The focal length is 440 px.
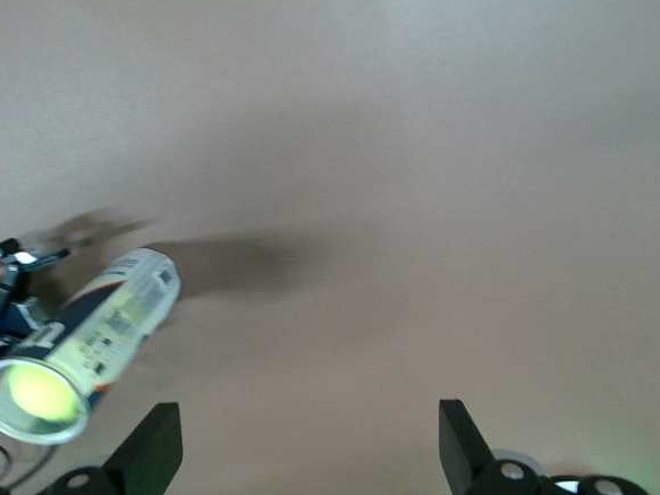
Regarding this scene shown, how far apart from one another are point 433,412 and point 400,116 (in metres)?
0.375

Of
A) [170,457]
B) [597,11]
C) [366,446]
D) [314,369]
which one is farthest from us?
[366,446]

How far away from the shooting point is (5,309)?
41.6cm

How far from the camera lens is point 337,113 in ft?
1.384

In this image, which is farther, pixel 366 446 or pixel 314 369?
pixel 366 446

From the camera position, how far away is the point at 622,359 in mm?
520

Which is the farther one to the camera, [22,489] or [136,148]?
[22,489]

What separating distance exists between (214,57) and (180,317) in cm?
29.2

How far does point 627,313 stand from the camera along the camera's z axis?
1.621ft

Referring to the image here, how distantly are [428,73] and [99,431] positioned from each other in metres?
0.610

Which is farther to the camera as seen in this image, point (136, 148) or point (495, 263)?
point (495, 263)

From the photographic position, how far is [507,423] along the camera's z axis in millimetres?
566

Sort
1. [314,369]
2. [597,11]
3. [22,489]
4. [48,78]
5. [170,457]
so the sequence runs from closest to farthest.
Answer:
[170,457] < [597,11] < [48,78] < [314,369] < [22,489]

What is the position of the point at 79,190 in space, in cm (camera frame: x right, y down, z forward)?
(-26.2, -5.9, 46.3)

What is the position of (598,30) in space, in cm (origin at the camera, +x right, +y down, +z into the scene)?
(23.9, -19.4, 38.3)

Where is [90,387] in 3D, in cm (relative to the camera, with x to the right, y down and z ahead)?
(-17.3, 10.2, 31.8)

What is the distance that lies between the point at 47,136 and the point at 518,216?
0.487 m

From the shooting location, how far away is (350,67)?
0.405 meters

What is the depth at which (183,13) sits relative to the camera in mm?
394

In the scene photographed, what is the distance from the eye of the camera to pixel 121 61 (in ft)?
1.351

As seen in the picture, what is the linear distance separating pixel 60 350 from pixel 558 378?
1.745ft

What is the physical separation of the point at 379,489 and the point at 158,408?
57.8 centimetres

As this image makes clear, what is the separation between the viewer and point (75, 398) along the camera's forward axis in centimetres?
30.8
